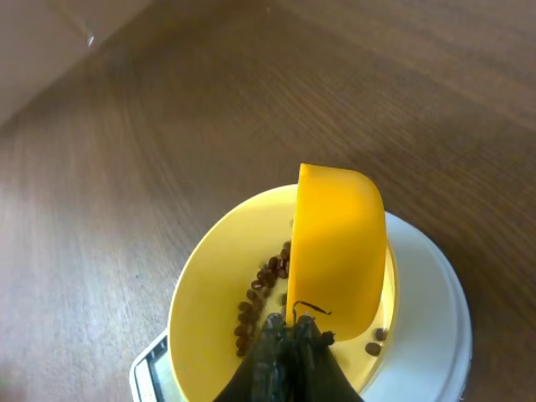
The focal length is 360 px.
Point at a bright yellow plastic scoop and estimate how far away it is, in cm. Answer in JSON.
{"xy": [337, 255], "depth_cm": 10.7}
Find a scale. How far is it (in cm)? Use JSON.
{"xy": [424, 366], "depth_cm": 16.9}
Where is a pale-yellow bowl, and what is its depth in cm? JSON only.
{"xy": [243, 240], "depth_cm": 21.6}
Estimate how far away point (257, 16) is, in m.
0.518
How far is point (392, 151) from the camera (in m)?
0.290
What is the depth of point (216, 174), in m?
0.368
